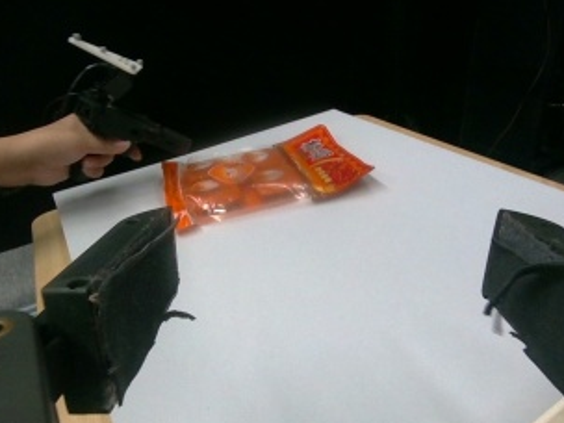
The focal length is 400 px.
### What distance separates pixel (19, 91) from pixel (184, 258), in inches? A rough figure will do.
around 38 inches

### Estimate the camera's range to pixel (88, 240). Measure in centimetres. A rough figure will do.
around 47 centimetres

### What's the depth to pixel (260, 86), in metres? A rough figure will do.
around 1.40 metres

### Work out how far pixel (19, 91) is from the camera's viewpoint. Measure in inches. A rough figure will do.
around 43 inches

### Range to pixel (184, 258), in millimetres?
around 420 millimetres

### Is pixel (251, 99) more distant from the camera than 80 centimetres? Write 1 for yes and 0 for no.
1

